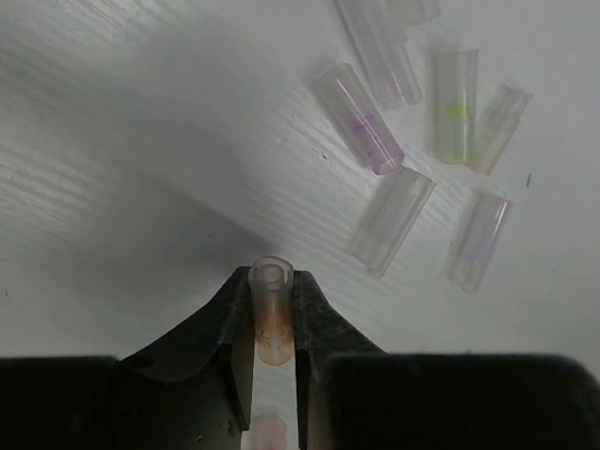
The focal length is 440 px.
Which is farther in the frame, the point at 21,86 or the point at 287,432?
the point at 287,432

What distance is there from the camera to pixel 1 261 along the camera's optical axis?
0.433 ft

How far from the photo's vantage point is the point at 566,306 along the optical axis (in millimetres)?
212

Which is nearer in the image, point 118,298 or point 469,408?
point 469,408

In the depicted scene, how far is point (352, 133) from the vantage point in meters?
0.152

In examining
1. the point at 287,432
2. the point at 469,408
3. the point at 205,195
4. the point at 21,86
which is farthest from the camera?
the point at 287,432

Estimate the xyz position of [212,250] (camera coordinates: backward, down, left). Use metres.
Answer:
(-0.151, 0.009, 0.030)

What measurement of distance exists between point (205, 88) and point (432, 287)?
12.0cm

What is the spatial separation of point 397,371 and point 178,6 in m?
0.124

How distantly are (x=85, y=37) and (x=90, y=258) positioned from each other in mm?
66

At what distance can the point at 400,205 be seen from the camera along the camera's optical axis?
0.166 m

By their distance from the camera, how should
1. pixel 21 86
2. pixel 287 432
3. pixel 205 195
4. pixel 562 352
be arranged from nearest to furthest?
pixel 21 86 < pixel 205 195 < pixel 287 432 < pixel 562 352

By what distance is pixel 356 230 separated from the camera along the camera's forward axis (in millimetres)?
165

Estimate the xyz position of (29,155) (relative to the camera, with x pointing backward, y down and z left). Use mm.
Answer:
(-125, -20, 79)

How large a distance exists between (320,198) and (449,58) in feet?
0.216

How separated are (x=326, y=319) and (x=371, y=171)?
0.249 ft

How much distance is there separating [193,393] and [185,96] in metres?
0.100

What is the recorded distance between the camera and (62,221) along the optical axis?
0.437 ft

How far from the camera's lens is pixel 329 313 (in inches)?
3.96

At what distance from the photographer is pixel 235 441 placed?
90mm

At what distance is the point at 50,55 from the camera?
11.9 cm

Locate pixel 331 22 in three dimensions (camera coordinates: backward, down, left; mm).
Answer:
(-138, -63, -10)

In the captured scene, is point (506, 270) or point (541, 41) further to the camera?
point (506, 270)
